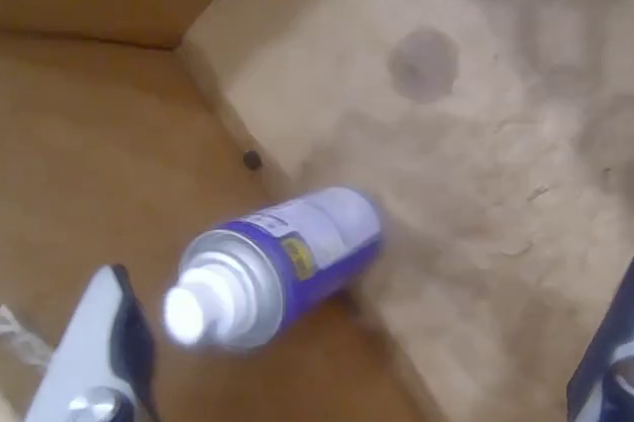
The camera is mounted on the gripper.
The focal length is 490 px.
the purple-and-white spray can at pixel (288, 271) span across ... 4.3 cm
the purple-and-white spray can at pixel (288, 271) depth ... 16.8 cm
